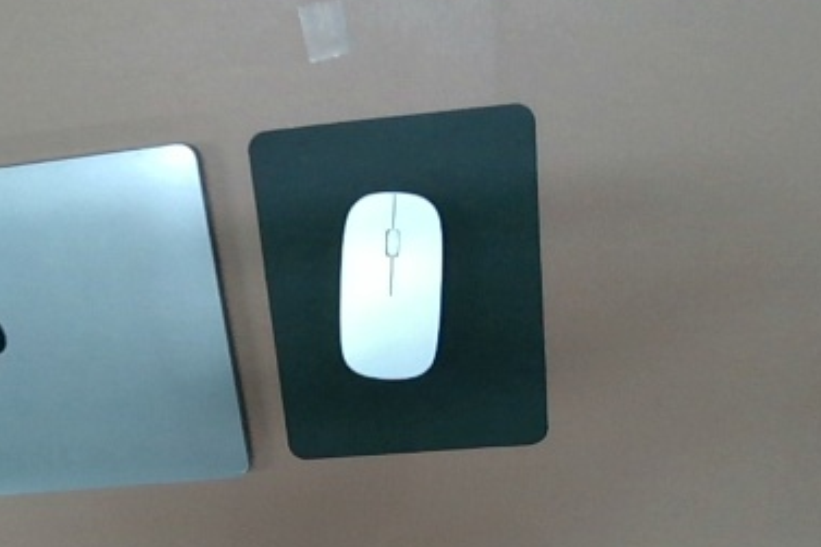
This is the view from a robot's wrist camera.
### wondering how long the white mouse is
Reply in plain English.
The estimated length of the white mouse is 11.2 centimeters.

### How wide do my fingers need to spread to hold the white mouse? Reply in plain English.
The width of the white mouse is 5.8 centimeters.

